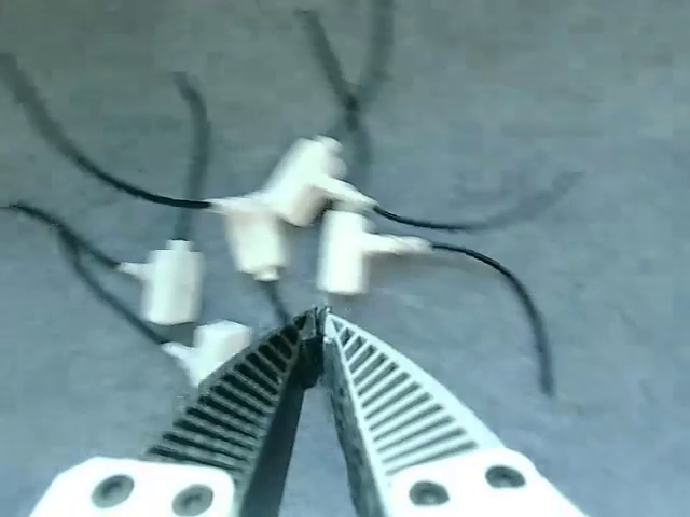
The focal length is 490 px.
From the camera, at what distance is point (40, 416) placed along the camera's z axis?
1.293 feet

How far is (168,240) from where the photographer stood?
0.359 m

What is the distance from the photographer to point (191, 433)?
0.287ft

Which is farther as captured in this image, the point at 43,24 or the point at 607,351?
the point at 43,24

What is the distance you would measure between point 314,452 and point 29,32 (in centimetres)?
40.6

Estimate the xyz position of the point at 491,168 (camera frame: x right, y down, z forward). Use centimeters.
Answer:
(8.6, -5.4, 28.9)

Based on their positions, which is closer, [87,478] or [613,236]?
[87,478]

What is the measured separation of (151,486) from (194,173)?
30.9cm

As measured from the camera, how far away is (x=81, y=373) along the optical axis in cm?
38.4

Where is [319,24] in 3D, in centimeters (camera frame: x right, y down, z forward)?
(-1.7, -15.8, 32.7)

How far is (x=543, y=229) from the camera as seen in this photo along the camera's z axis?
0.279 meters

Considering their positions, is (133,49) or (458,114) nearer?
(458,114)

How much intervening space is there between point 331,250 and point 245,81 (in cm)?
14.2

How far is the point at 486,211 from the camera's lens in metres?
0.288

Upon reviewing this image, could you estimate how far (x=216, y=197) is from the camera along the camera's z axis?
34.7cm

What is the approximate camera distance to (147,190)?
36.7 centimetres

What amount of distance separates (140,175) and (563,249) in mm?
298

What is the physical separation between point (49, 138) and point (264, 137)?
0.191 metres

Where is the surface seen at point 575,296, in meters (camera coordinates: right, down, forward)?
(0.128, 0.020, 0.273)

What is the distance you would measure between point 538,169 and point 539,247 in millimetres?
45

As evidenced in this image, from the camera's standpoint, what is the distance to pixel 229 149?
34.6cm

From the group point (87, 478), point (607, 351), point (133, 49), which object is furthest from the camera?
point (133, 49)

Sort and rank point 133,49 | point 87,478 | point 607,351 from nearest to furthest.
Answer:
1. point 87,478
2. point 607,351
3. point 133,49
